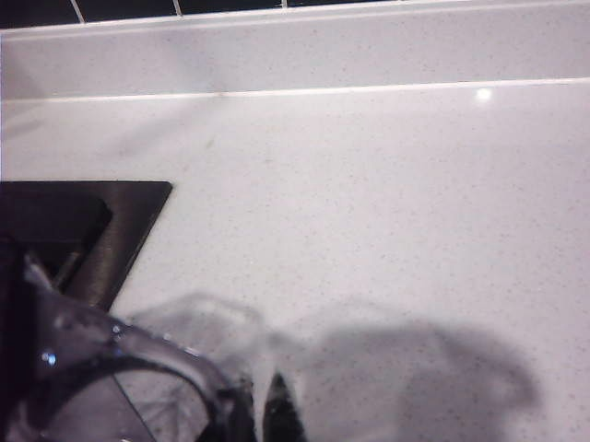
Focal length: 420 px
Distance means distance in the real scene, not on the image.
Find the distance between the spot at pixel x=347, y=258 and the spot at pixel x=126, y=234.
11.6 cm
Which of the two, the spot at pixel x=347, y=258 or the spot at pixel x=317, y=344, is further from the camera?
the spot at pixel x=347, y=258
Say whether the spot at pixel x=126, y=234 is located less than 10 cm from the camera that shot this.
nope
Find the distance between the spot at pixel x=511, y=397 and the camera.
14.6 cm
Roughly how far is the spot at pixel x=317, y=344 from the spot at pixel x=576, y=171 in the actual scene?
16.8 cm
How far from the spot at pixel x=511, y=397 is the spot at pixel x=76, y=270?
19.8 cm
Depth of the spot at pixel x=432, y=184 from the viewer?
22.9 cm
The spot at pixel x=576, y=171: more than 10 cm from the lens or not?
yep
